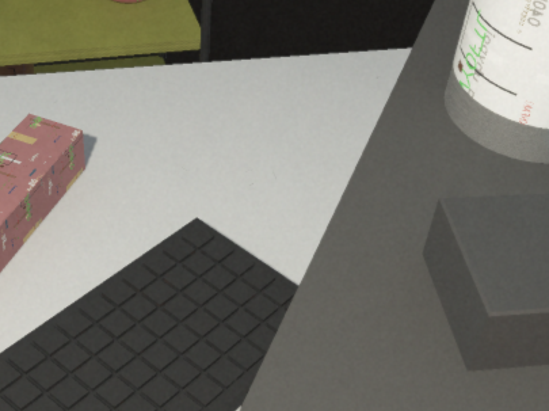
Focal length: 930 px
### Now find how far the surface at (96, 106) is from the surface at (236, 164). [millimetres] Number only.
133

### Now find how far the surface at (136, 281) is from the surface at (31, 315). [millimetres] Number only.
72

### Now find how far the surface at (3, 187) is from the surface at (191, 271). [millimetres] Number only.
142

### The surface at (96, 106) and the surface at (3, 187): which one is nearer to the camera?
surface at (3, 187)

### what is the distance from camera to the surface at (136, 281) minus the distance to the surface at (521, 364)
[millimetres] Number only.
364

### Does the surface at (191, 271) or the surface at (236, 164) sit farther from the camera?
surface at (236, 164)

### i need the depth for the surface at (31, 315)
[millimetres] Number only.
611

